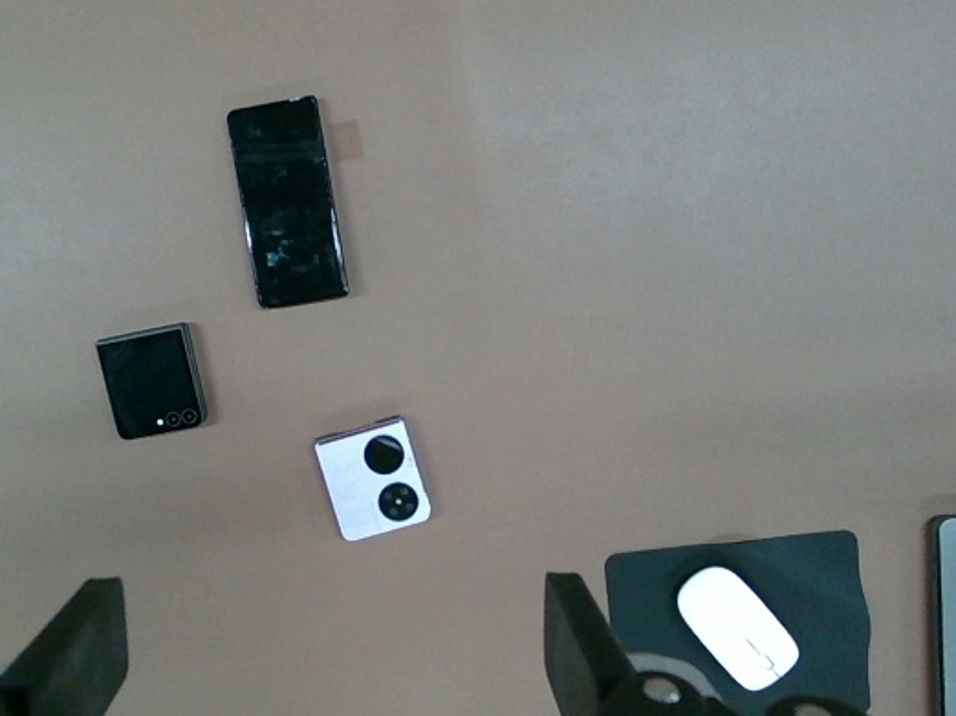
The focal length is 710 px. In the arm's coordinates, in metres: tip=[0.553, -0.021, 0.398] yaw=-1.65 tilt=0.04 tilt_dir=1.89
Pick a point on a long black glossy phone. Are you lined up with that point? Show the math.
Long black glossy phone: pixel (277, 138)
Where the gripper would land: (388, 345)
Offset right in the image ≈ -0.084 m
Offset up in the image ≈ 0.166 m
Image right, in the arm's axes = (cos(yaw), sin(yaw)) = (cos(-1.65), sin(-1.65)) = (-0.079, -0.997)
Image up, in the arm's axes = (-sin(yaw), cos(yaw)) = (0.997, -0.079)
Move = offset right · image right + offset up · image up = -0.084 · (-0.079, -0.997) + 0.166 · (0.997, -0.079) = (0.172, 0.071) m
Target = tip + move = (0.553, -0.021) + (0.172, 0.071) = (0.725, 0.050) m
Distance to move = √(0.172² + 0.071²) = 0.186 m
Lined up (within 0.02 m)? 0.186 ≥ 0.02, so no
